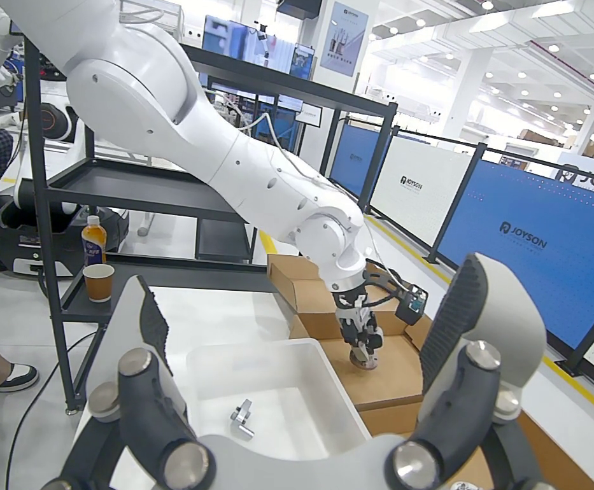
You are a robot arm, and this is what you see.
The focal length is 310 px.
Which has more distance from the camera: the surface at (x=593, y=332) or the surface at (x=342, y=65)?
the surface at (x=342, y=65)

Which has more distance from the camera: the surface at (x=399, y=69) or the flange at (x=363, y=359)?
the surface at (x=399, y=69)

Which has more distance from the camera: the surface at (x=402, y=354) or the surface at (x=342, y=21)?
the surface at (x=342, y=21)

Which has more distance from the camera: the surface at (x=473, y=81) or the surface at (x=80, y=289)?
the surface at (x=473, y=81)

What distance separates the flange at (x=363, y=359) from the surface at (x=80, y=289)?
82cm

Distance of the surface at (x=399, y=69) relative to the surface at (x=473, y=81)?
141cm

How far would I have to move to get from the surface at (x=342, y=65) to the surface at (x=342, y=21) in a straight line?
30cm

